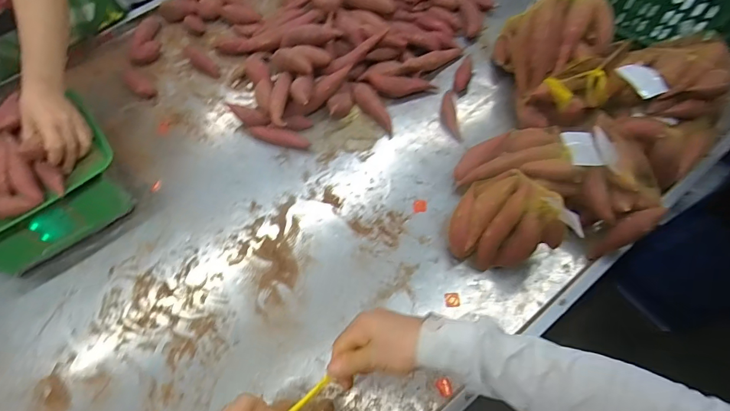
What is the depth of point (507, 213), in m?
0.556
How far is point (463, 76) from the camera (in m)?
0.822
